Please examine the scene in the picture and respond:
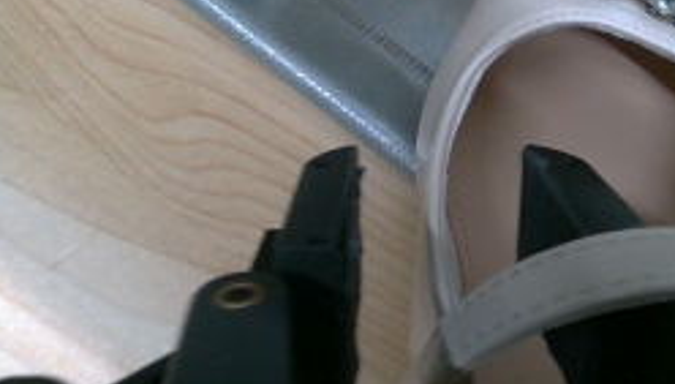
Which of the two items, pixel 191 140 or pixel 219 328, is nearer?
pixel 219 328

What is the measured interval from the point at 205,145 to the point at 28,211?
0.048 metres

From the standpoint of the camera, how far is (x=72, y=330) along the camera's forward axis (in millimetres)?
159

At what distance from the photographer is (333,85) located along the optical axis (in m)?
0.166

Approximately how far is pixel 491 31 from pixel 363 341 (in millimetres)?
90

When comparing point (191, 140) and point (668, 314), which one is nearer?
point (668, 314)

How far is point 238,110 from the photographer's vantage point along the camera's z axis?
0.168m

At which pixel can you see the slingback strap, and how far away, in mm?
(635, 276), 63 mm

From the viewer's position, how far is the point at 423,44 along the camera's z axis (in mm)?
169

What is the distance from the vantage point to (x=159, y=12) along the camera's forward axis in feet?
0.563

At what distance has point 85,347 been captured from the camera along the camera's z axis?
0.520ft

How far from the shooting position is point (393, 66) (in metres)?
0.168

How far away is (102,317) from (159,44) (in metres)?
0.075

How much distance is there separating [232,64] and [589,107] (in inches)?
3.97

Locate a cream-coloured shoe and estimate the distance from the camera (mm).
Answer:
[594,137], 157 mm

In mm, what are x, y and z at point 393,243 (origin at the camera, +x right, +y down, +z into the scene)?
(16, 14, 163)

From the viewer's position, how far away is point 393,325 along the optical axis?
16.0 centimetres

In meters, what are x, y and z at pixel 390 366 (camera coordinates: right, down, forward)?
(0.014, 0.046, 0.159)
